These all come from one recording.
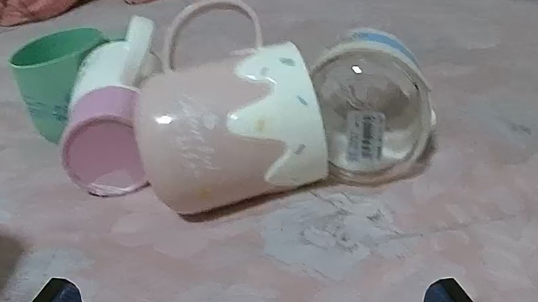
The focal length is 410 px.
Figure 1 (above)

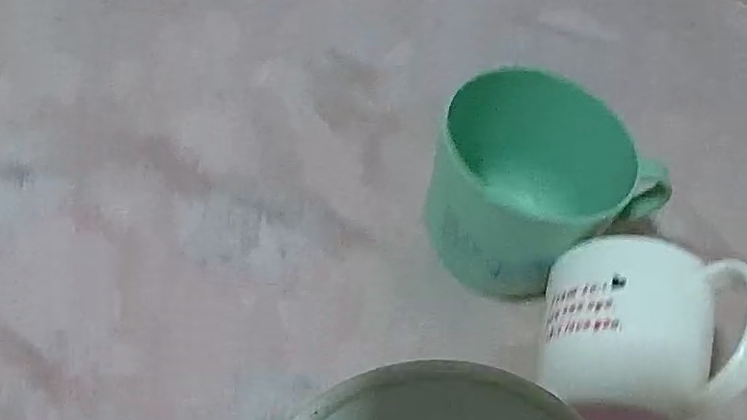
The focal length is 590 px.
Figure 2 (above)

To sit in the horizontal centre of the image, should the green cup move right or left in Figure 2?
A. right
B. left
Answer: B
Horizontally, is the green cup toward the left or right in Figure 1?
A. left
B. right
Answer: A
